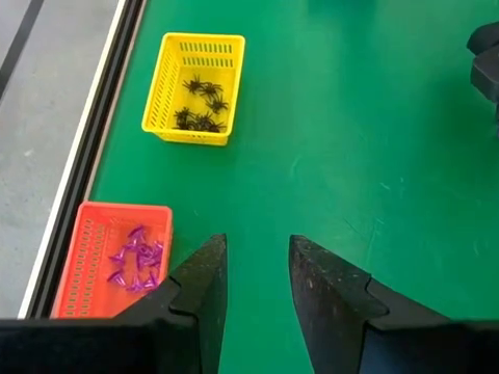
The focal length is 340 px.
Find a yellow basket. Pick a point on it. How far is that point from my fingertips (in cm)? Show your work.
Where the fingertips would meet: pixel (259, 249), depth ≈ 11.0 cm
Yellow basket: pixel (203, 55), depth ≈ 48.3 cm
Ahead = object depth − fingertip depth = 48.3 − 11.0 = 37.3 cm
Right of the fingertips ≈ -4.6 cm
Down from the fingertips ≈ -21.3 cm
Total distance = √(ahead² + right² + down²) = √(37.3² + (-4.6)² + (-21.3)²) = 43.2 cm
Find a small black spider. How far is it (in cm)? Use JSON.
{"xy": [210, 88], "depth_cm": 48.9}
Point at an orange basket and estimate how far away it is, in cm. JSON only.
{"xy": [93, 297], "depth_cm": 40.8}
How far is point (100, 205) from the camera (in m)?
0.394
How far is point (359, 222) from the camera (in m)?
0.414
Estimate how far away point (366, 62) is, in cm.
48.5
